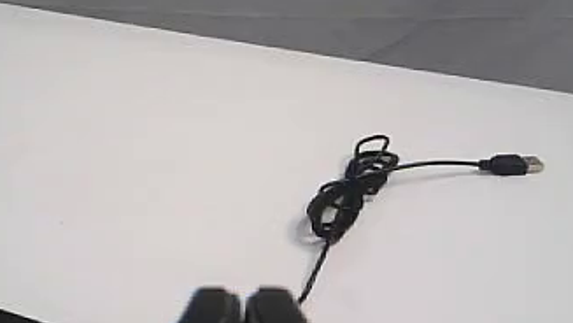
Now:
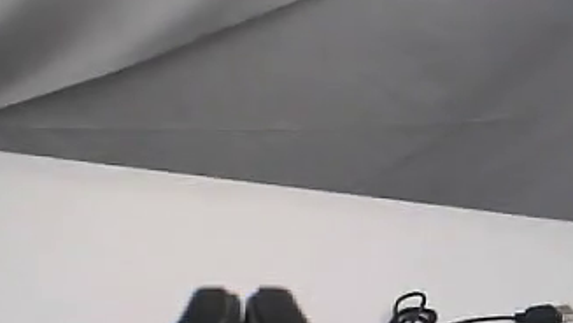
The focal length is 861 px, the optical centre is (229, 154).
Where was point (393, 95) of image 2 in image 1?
out of view
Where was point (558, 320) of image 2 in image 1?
[523, 170]
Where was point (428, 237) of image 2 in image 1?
[395, 95]
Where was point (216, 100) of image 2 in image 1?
out of view
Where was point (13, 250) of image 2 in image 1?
out of view
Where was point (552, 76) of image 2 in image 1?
out of view
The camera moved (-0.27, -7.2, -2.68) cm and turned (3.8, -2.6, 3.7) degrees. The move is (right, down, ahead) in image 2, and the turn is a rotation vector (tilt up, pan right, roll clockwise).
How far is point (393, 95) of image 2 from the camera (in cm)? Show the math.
In image 1: out of view, so can't triangulate
Depth ≈ 102.3 cm
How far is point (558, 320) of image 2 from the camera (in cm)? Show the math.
In image 1: (523, 170)
Lens distortion: small
With the camera's turn undone = (523, 170) rotated by (-3.8, 2.6, -3.7) degrees = (571, 207)
Parallax in y = 207 − 320 = -113 px
Pixels from centre = 207 − 154 = 53 px
Depth = (focal length × move down − pixels from centre × move ahead) / parallax = (861 × (-7.2) − 53 × (-2.68)) / (-113) = (-6199.2 − (-142.04)) / (-113) = -6057.16 / (-113) = 53.6 cm
